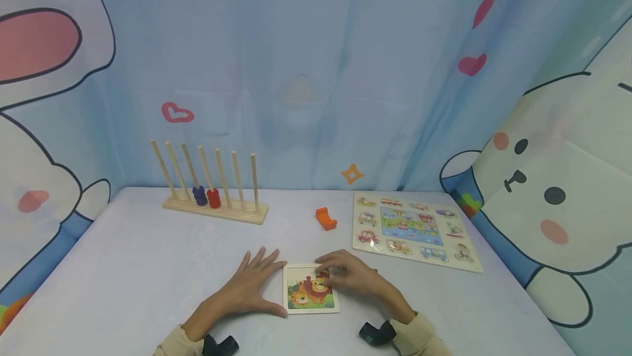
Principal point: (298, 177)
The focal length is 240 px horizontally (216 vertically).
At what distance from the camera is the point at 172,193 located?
665 millimetres

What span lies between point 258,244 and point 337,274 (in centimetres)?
19.7

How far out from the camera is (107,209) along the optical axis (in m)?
0.62

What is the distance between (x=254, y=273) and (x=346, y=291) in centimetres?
19.1

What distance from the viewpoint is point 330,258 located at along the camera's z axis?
527 mm

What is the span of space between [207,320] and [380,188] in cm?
59.8

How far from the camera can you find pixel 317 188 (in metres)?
0.77

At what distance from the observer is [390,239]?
61.2 cm

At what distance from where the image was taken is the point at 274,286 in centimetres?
50.0

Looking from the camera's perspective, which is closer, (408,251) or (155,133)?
(408,251)

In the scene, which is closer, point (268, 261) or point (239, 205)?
point (268, 261)

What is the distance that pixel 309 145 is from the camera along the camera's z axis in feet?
2.10

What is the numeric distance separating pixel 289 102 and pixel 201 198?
1.170 feet

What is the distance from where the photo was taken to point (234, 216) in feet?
2.10

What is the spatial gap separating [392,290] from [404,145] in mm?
403

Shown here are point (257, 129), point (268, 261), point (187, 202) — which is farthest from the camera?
point (187, 202)

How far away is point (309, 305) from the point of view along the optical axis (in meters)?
0.47

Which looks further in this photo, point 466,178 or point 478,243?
point 466,178

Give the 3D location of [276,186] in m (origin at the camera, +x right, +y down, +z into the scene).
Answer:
(-0.068, 0.030, 0.741)

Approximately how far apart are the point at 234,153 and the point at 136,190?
1.219 ft

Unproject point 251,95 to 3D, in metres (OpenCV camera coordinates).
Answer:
(-0.108, -0.206, 0.543)

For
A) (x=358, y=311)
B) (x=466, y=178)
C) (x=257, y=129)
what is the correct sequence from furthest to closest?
(x=466, y=178) → (x=257, y=129) → (x=358, y=311)

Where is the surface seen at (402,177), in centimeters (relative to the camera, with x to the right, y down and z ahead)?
(32.0, -0.4, 75.1)
